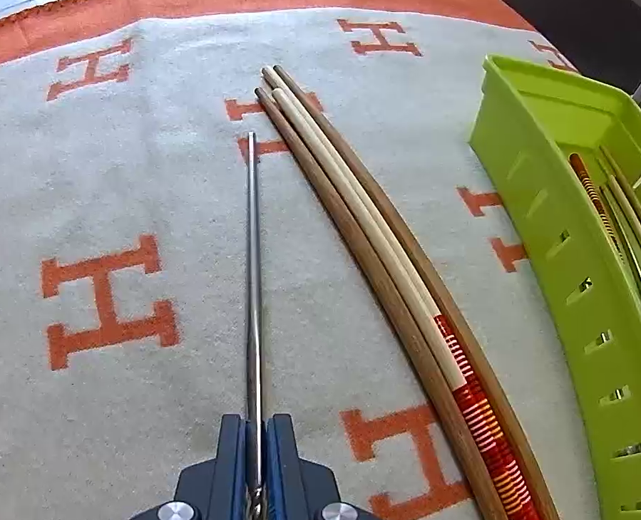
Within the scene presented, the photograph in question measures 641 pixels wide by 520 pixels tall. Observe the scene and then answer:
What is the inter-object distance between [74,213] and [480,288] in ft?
0.527

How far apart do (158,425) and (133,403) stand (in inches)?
0.42

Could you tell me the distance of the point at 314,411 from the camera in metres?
0.128

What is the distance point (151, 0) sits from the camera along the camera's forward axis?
25.0 centimetres

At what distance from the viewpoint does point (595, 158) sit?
0.747 feet

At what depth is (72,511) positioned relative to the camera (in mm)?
98

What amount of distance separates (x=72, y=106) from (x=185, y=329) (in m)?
0.138

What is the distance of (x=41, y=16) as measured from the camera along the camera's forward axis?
239 mm

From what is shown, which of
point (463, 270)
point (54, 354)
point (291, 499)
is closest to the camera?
point (291, 499)

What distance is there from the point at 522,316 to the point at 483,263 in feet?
0.086

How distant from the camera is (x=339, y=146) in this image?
183 millimetres

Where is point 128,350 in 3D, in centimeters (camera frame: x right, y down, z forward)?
(-6.1, 2.8, 12.8)

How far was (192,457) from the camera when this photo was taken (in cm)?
11.4

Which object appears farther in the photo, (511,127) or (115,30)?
(115,30)

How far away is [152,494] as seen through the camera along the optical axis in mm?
106

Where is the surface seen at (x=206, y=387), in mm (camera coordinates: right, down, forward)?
(-34, 39, 126)
